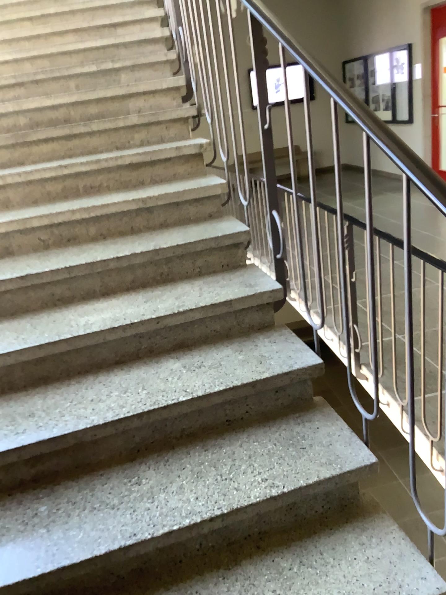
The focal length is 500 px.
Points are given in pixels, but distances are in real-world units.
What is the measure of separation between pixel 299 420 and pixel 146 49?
269cm

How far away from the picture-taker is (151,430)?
1507 millimetres

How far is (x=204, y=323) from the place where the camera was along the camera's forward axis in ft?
5.81

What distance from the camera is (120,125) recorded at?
2660 millimetres

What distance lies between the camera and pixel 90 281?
1.93 metres

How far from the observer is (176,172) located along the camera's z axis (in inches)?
96.5

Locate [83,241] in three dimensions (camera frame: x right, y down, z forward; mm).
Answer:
(-598, -213, 2156)

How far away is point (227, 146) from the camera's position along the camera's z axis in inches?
83.3

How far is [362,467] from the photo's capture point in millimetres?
1365

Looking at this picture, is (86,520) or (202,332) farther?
(202,332)

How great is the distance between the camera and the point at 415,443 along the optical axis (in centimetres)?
120

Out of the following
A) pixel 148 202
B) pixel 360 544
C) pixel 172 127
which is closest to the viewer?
pixel 360 544

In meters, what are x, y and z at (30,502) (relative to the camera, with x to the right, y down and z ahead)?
(-0.53, 0.59, 1.38)

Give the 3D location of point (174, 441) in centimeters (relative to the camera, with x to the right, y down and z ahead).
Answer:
(-15, 46, 154)

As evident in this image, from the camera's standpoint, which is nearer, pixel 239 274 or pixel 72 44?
pixel 239 274

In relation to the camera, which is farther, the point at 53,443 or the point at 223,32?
the point at 223,32

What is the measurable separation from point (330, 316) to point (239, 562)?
2.15 metres

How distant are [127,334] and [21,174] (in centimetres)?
113

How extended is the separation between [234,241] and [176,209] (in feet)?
1.16

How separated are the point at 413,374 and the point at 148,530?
0.75 metres

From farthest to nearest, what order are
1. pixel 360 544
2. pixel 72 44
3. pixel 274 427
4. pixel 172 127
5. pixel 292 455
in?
pixel 72 44 > pixel 172 127 > pixel 274 427 > pixel 292 455 > pixel 360 544

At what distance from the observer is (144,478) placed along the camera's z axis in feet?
4.61

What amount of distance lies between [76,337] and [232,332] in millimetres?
545
